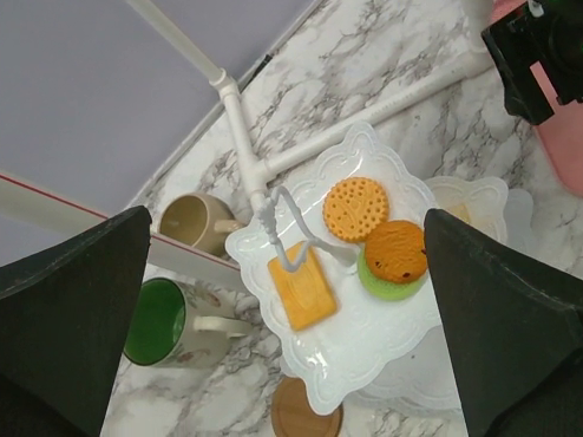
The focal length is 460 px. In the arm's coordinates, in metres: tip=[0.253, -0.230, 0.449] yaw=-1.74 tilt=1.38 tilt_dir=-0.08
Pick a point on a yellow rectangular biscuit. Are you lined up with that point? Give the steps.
Yellow rectangular biscuit: at (305, 289)
Where the gripper would land if lowered vertically: (409, 310)
Offset right in the image ~ -0.071 m
Offset up in the image ~ 0.019 m
Image right, in the arm's axes = (cos(yaw), sin(yaw)) = (cos(-1.74), sin(-1.74)) = (-0.168, -0.986)
Image up, in the arm's axes = (-sin(yaw), cos(yaw)) = (0.986, -0.168)
Move = offset right * image right + offset up * image up = -0.071 * (-0.168, -0.986) + 0.019 * (0.986, -0.168) = (0.031, 0.067) m
New position = tip + move = (0.253, -0.230) + (0.031, 0.067) = (0.284, -0.163) m
Length of the move = sqrt(0.031**2 + 0.067**2) = 0.074 m
Lined up (within 0.02 m)? 0.074 >= 0.02, so no
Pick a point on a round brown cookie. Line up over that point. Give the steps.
Round brown cookie: at (356, 206)
Where the gripper would land if lowered vertically: (409, 310)
Offset right in the image ~ -0.027 m
Offset up in the image ~ 0.071 m
Image right, in the arm's axes = (cos(yaw), sin(yaw)) = (cos(-1.74), sin(-1.74)) = (-0.168, -0.986)
Image up, in the arm's axes = (-sin(yaw), cos(yaw)) = (0.986, -0.168)
Move = offset right * image right + offset up * image up = -0.027 * (-0.168, -0.986) + 0.071 * (0.986, -0.168) = (0.075, 0.015) m
New position = tip + move = (0.253, -0.230) + (0.075, 0.015) = (0.328, -0.215) m
Length of the move = sqrt(0.075**2 + 0.015**2) = 0.076 m
Lined up already (within 0.02 m)? 0.076 >= 0.02, so no
